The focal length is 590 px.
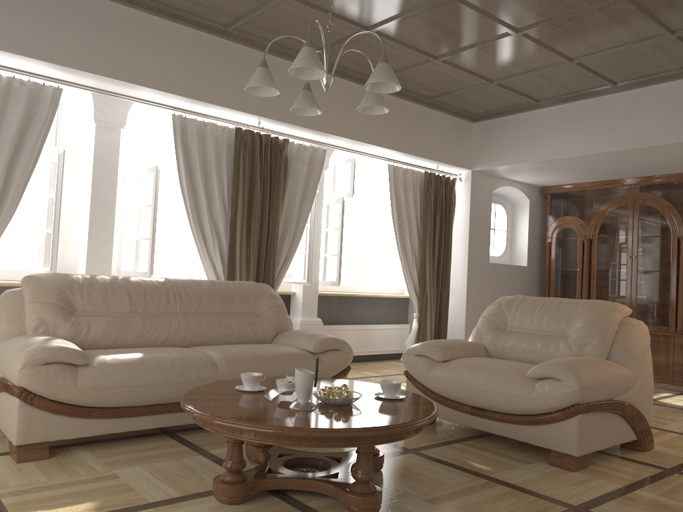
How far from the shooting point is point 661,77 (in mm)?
5226

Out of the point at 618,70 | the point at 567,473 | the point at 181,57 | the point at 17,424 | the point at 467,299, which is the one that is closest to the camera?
the point at 17,424

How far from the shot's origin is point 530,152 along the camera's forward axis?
6.30 meters

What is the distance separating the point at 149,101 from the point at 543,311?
3.27m

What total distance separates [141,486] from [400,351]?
495cm

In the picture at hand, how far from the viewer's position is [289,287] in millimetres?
6326

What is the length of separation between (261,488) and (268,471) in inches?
6.9

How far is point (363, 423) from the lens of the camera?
7.49 feet

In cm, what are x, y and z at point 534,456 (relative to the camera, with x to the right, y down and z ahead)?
(109, 114, 335)

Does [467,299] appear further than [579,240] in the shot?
No

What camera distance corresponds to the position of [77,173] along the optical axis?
16.2ft

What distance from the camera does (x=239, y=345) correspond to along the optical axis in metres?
3.86

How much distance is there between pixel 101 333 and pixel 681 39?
15.1 feet

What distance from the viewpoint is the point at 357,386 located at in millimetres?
3087

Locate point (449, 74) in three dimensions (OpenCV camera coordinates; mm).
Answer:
(1005, -1685, 5484)

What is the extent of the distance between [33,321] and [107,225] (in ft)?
5.06

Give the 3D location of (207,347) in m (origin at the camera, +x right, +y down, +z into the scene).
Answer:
(-0.84, 0.58, 3.72)

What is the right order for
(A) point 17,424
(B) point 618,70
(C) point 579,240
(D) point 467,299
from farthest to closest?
(C) point 579,240, (D) point 467,299, (B) point 618,70, (A) point 17,424

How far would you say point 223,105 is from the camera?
4.81m

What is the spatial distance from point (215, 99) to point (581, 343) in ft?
10.7

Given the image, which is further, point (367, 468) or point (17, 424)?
point (17, 424)

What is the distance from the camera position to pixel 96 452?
9.91ft

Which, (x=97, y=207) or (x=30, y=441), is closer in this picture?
(x=30, y=441)
